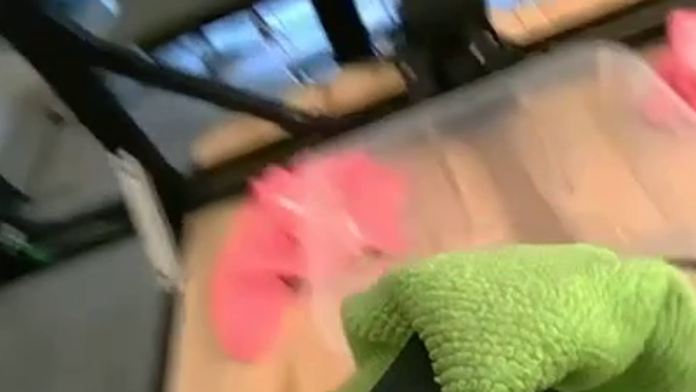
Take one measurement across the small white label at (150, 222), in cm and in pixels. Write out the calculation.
Real size ≈ 15.8 cm
Edges: (122, 153), (177, 288)
Apparent size = √((177 − 122)² + (288 − 153)²) = 146 px
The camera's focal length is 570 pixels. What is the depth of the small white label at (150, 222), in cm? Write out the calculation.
Distance = focal length × real size ÷ apparent size = 570 × 15.8 ÷ 146 = 61.7 cm
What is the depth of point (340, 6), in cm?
95.8
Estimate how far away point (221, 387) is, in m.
0.512
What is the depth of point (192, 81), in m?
0.569
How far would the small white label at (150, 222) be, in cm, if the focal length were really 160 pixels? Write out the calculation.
Distance = focal length × real size ÷ apparent size = 160 × 15.8 ÷ 146 = 17.3 cm
